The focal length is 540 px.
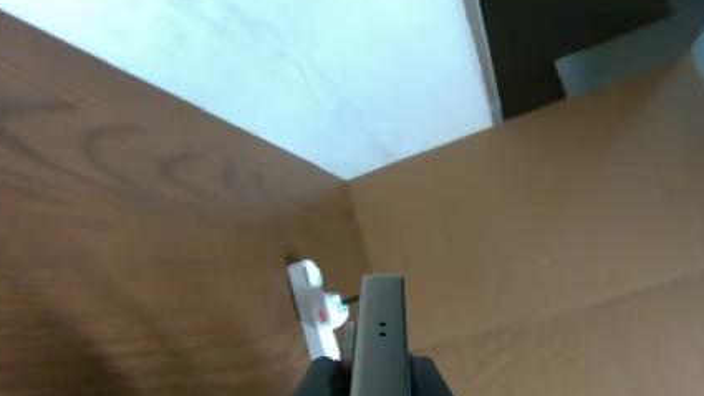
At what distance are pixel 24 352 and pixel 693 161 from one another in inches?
42.86

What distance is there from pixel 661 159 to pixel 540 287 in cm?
34.2

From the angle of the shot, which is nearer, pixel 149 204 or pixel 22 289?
pixel 22 289

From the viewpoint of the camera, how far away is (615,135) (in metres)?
1.055

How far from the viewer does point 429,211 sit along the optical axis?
46.15 inches

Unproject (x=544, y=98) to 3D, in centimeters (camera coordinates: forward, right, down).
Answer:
(114.5, 41.7, -21.5)

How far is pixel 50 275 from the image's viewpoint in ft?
1.330

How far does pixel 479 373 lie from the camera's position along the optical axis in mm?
1081

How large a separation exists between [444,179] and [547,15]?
40.8cm

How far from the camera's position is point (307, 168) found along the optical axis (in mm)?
1040

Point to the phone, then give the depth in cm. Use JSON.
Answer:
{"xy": [380, 370], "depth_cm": 8.3}

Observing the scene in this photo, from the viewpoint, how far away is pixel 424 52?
73.1 centimetres

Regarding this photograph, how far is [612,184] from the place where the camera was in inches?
41.06

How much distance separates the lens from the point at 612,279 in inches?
40.13

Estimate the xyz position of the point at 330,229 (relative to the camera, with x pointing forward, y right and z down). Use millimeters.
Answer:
(1048, -40, 61)

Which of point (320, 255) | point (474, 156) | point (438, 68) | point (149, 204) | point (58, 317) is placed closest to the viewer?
point (58, 317)

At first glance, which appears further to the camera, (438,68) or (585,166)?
(585,166)

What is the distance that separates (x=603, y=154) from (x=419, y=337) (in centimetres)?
53.2
